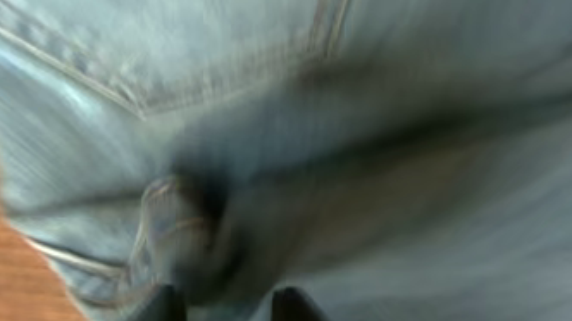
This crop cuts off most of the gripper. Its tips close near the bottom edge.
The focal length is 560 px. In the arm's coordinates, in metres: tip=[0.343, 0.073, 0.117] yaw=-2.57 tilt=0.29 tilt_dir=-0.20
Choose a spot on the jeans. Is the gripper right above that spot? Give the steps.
Jeans: pixel (347, 11)
Where the gripper would land: (294, 131)
Error right in the picture ≈ 0.018 m
Error up in the picture ≈ 0.044 m
Picture right, in the arm's axes = (cos(yaw), sin(yaw)) = (cos(-2.57), sin(-2.57)) = (-0.841, -0.541)
Picture up, in the arm's axes = (-sin(yaw), cos(yaw)) = (0.541, -0.841)
Move = error right × picture right + error up × picture up = 0.018 × (-0.841, -0.541) + 0.044 × (0.541, -0.841) = (0.009, -0.047) m
Target = tip + move = (0.343, 0.073) + (0.009, -0.047) = (0.352, 0.026) m
Length of the move = √(0.009² + (-0.047)²) = 0.048 m
Lined up (within 0.02 m)? 0.048 ≥ 0.02, so no
